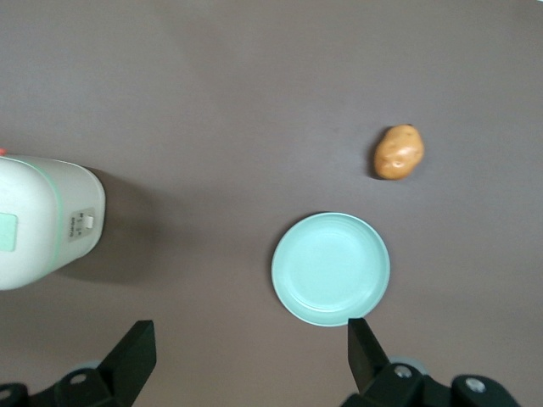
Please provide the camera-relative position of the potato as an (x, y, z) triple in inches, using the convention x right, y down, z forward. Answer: (7.6, -3.3, 19.8)
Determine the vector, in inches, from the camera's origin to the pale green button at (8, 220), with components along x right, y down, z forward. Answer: (-11.9, 0.8, 14.5)
